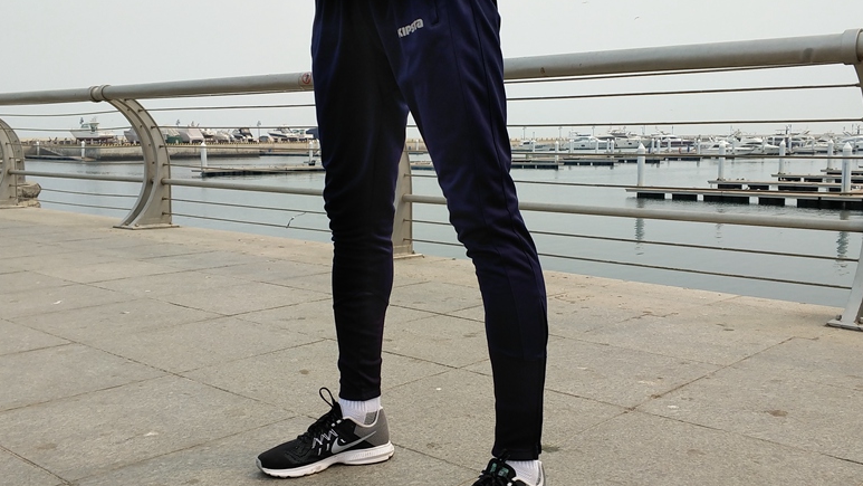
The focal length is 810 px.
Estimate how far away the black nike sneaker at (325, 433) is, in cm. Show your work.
Edges: (256, 458), (389, 435)
Real size across the line of sight ≈ 30.3 cm
Apparent size = √((389 − 256)² + (458 − 435)²) = 135 px
Depth = focal length × real size / apparent size = 810 × 30.3 / 135 = 181.8 cm
